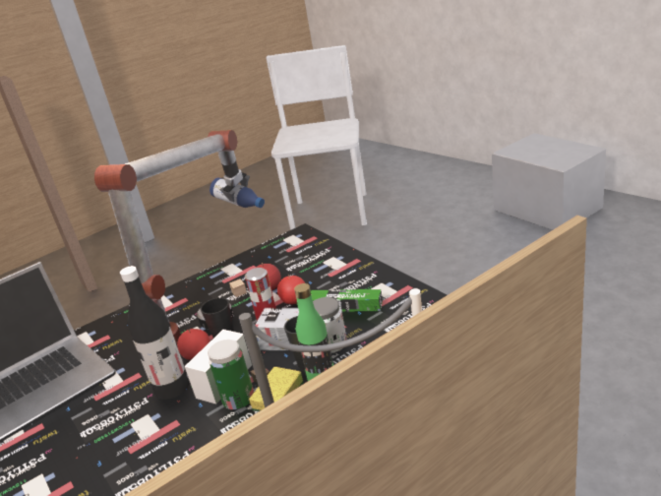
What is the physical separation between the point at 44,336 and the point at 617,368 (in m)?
1.753

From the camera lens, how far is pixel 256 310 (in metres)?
1.526

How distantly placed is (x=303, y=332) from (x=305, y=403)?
1.384 feet

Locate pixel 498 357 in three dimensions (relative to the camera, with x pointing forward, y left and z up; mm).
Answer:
(1061, -289, -189)

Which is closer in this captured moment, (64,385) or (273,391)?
(273,391)

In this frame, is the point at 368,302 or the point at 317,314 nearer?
the point at 317,314

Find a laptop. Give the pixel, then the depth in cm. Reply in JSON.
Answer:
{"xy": [4, 363], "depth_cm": 152.1}

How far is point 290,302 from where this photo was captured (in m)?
1.572

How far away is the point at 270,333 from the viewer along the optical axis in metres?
1.418

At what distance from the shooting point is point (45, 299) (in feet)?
5.110

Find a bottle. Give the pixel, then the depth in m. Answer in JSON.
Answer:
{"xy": [239, 194], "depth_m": 1.896}

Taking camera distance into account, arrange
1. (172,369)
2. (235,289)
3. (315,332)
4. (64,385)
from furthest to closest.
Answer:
(235,289), (64,385), (172,369), (315,332)

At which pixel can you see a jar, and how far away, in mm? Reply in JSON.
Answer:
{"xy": [230, 374], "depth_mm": 1242}

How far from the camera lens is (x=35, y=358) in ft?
5.108

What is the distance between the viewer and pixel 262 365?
3.460ft

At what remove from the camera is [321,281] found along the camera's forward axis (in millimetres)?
1670

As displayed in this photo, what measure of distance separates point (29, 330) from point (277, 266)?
63.6cm

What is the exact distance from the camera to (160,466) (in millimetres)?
1190

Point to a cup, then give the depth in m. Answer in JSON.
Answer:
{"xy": [217, 315], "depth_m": 1.437}

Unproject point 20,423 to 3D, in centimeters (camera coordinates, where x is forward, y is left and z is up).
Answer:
(135.3, 64.8, -36.8)

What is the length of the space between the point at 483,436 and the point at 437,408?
17.2 cm
